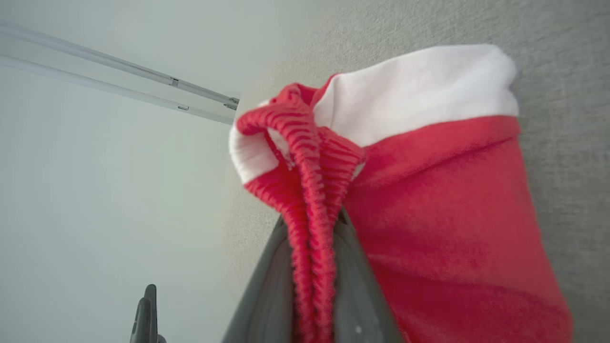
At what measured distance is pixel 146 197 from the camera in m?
0.744

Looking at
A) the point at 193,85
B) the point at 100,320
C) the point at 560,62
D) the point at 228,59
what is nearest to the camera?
the point at 560,62

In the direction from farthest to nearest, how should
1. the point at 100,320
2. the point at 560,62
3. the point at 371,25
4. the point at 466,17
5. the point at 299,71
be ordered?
the point at 100,320
the point at 299,71
the point at 371,25
the point at 466,17
the point at 560,62

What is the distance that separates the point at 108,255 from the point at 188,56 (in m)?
0.758

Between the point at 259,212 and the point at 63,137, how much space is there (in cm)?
68.7

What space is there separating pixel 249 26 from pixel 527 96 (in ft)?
2.701

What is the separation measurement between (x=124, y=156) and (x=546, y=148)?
37.56 inches

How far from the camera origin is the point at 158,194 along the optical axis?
2.568 ft

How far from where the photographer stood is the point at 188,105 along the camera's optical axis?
36.72 inches

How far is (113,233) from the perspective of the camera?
67.6 centimetres

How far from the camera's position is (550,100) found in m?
0.115

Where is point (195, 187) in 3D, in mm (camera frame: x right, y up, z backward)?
(-409, -63, -882)

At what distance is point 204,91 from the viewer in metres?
1.142

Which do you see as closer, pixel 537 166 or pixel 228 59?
pixel 537 166

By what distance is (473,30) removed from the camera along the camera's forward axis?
15.5 cm

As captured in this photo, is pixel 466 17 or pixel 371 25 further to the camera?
pixel 371 25

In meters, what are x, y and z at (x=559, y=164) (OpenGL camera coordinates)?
(0.124, 0.003, -0.108)

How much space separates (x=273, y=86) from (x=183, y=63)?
2.525 feet

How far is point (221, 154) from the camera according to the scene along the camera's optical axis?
3.173ft

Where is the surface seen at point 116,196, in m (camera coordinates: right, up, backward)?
(-0.564, -0.078, -0.696)

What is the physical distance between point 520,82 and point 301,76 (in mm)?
261

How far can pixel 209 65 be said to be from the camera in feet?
3.184

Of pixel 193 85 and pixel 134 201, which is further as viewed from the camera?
pixel 193 85
